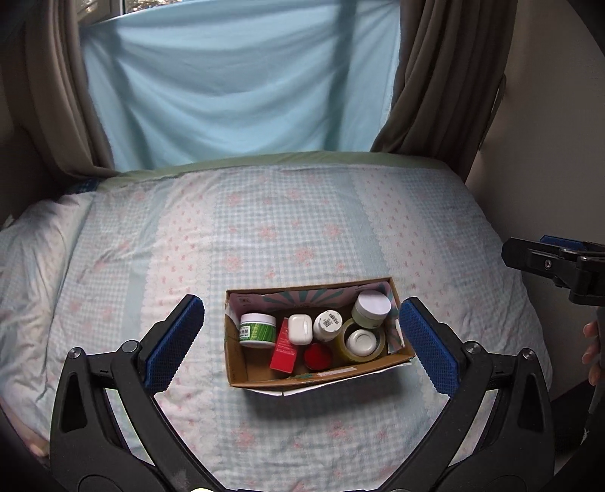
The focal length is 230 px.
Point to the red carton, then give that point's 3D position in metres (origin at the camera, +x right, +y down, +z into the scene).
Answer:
(284, 350), at (-0.032, 0.214, 0.383)

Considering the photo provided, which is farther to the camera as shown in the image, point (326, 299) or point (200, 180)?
point (200, 180)

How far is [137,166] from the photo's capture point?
3.059ft

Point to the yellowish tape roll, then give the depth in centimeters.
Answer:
(361, 342), 39.3 centimeters

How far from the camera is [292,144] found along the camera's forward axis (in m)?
1.007

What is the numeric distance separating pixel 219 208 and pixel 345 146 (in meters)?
0.705

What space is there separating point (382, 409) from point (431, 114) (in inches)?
36.70

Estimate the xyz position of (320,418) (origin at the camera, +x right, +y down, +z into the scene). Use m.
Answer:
(0.034, 0.350, 0.333)

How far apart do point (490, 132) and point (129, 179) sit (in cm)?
150.0

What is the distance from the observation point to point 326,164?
76.5cm

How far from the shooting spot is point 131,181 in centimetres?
68.2

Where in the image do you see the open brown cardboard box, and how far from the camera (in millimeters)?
[318,377], 320 millimeters

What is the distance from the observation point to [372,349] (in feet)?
1.271

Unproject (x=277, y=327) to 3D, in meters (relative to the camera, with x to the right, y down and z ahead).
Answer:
(-0.050, 0.193, 0.442)

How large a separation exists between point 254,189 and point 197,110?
0.484 metres

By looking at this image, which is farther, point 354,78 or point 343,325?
point 354,78

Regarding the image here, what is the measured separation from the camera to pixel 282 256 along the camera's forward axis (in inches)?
21.66

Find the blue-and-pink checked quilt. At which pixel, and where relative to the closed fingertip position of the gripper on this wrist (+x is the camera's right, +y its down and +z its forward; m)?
(264, 234), offset (-0.095, -0.028, 0.455)

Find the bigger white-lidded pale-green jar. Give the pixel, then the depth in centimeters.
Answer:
[371,308], 39.7 centimeters

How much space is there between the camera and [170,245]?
54.7 centimetres

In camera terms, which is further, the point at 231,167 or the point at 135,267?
the point at 231,167

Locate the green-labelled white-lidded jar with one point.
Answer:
(257, 330)

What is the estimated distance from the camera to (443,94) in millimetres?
645
